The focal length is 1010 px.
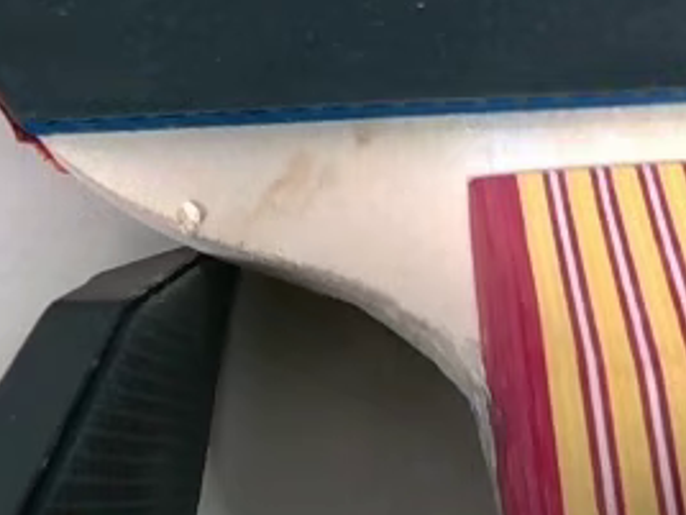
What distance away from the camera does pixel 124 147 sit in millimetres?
92

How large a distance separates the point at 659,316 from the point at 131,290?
0.044 m

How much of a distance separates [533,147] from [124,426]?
0.140ft

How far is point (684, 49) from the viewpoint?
0.093 meters

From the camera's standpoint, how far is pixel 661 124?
0.299ft

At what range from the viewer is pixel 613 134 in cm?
9.1

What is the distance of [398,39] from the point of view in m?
0.094

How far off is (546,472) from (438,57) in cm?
4.0

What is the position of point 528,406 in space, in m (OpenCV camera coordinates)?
(0.015, 0.012, 0.079)

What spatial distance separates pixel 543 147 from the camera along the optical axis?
3.59 inches

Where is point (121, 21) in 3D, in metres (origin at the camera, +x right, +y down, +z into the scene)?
(-0.020, -0.022, 0.095)

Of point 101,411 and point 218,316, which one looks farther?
point 218,316

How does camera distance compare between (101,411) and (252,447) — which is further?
(252,447)

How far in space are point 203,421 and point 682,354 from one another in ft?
0.147

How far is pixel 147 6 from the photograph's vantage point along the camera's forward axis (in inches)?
3.76

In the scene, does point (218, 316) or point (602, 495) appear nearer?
point (602, 495)

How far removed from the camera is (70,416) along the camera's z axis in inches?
2.76

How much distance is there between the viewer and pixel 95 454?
71 mm

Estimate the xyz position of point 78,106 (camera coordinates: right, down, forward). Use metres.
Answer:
(-0.024, -0.014, 0.094)

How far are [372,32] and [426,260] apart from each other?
0.075ft
